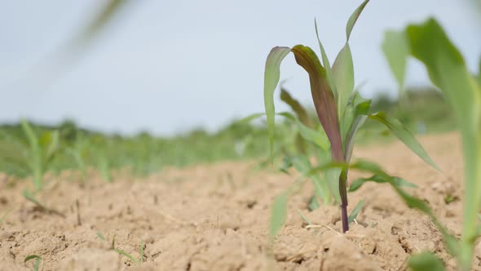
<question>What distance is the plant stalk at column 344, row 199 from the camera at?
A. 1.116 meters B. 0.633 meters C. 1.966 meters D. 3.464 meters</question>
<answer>B</answer>
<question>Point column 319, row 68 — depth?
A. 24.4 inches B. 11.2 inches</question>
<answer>A</answer>
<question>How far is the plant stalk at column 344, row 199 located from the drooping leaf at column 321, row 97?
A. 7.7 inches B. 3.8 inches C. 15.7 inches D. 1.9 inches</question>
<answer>B</answer>
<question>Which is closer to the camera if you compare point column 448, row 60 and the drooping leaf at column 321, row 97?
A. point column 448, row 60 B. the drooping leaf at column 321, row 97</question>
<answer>A</answer>
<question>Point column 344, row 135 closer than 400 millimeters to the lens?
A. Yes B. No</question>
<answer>B</answer>
